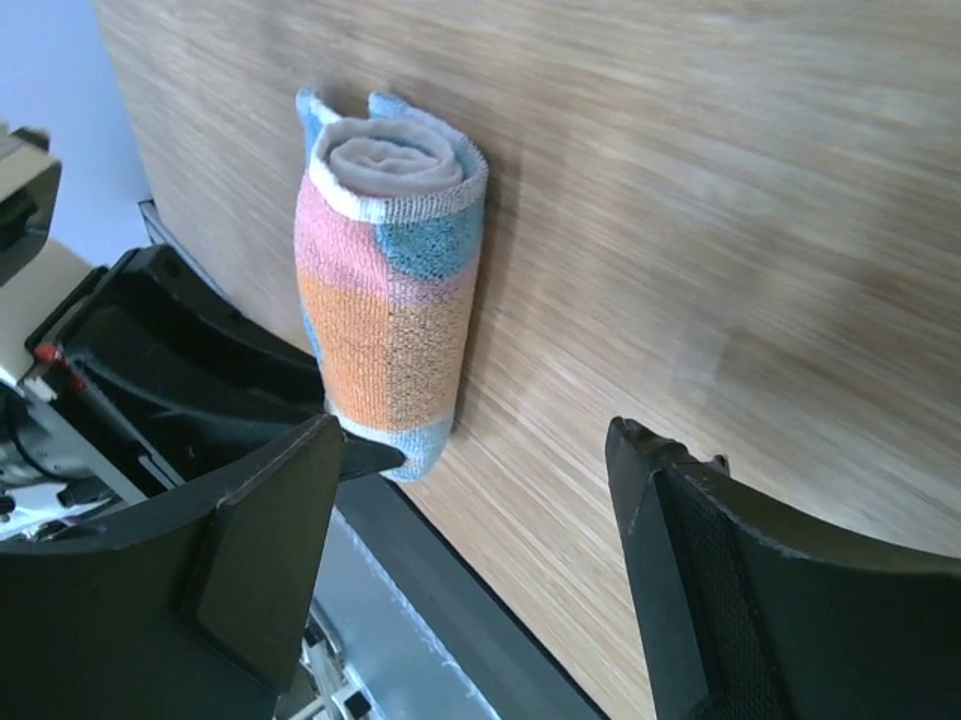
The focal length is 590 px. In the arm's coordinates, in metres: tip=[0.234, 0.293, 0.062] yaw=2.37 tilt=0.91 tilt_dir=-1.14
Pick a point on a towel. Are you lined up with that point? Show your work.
Towel: at (388, 224)
Where the gripper would land if lowered straight down: (601, 362)
Gap right in the image ≈ -0.048 m
Gap up in the image ≈ 0.038 m
Image right, in the arm's axes = (cos(yaw), sin(yaw)) = (cos(2.37), sin(2.37)) = (-0.717, 0.697)
Image up, in the arm's axes = (-sin(yaw), cos(yaw)) = (-0.697, -0.717)
Move = gap right × image right + gap up × image up = -0.048 × (-0.717, 0.697) + 0.038 × (-0.697, -0.717) = (0.008, -0.061) m
Target = tip + move = (0.234, 0.293) + (0.008, -0.061) = (0.242, 0.232) m
Length of the move = √(0.008² + (-0.061)²) = 0.062 m
Lined up (within 0.02 m)? 0.062 ≥ 0.02, so no
